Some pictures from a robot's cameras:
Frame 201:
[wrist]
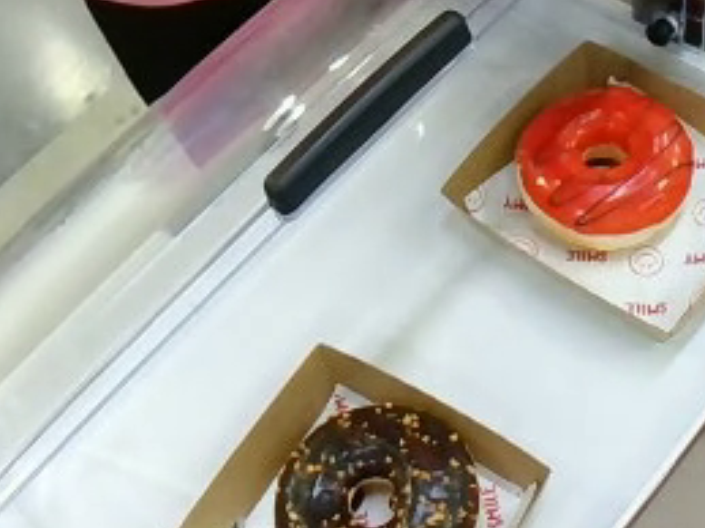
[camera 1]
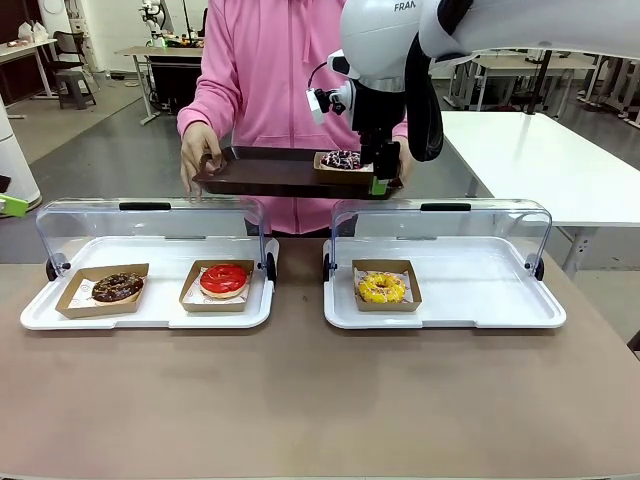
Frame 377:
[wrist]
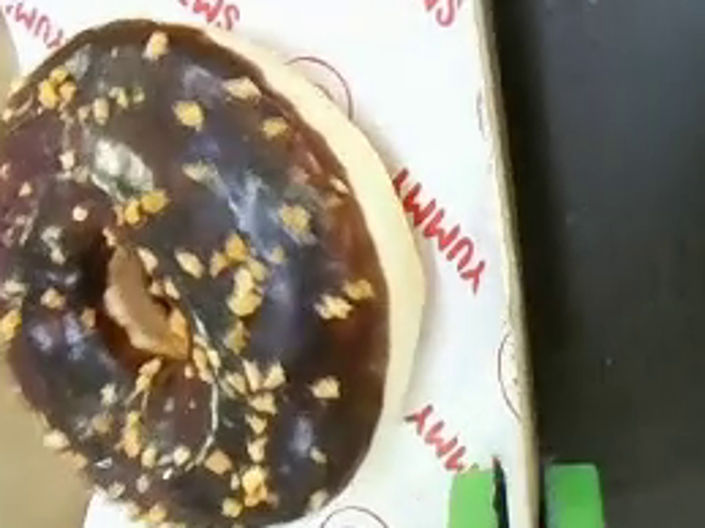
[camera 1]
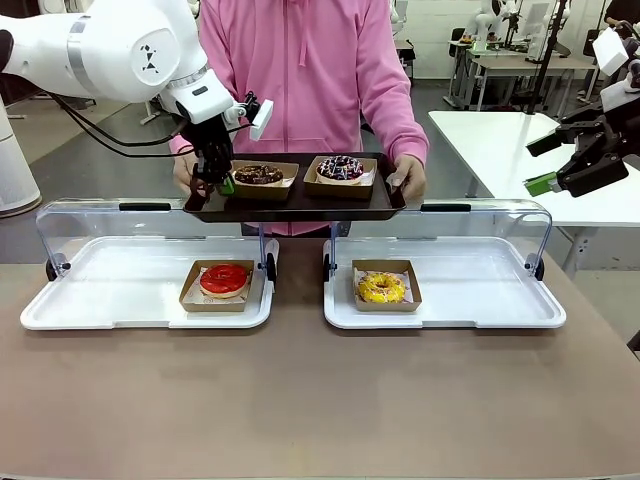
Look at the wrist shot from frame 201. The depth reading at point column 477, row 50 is 575 mm.
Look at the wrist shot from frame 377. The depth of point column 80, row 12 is 191 mm.
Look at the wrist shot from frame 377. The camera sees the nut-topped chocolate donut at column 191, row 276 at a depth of 158 mm.
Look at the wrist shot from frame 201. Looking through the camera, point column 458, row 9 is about 355 mm away.
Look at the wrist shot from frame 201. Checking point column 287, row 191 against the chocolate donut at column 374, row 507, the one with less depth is point column 287, row 191.
